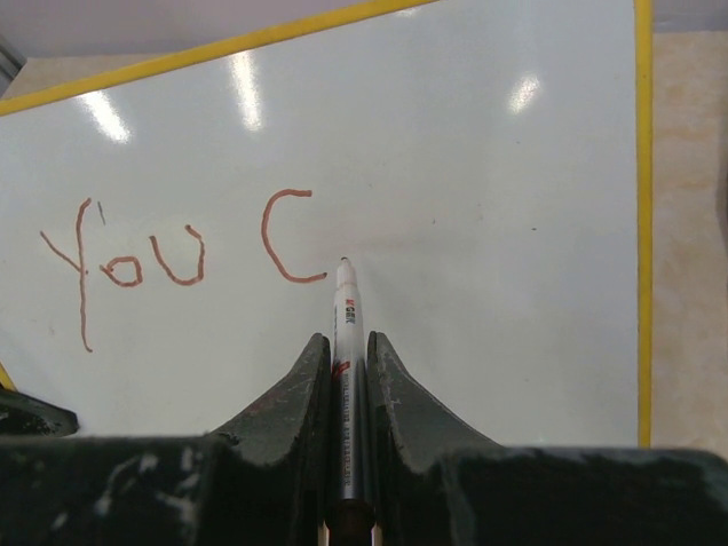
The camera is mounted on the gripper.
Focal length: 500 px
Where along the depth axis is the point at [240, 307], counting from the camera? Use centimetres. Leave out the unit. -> 24.8
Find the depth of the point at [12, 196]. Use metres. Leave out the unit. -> 0.234
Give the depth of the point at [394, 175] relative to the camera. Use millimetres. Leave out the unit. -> 220
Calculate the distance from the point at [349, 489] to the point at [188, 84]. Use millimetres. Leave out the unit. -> 183
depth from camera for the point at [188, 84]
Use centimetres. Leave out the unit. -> 20.7
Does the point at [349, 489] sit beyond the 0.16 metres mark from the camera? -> No
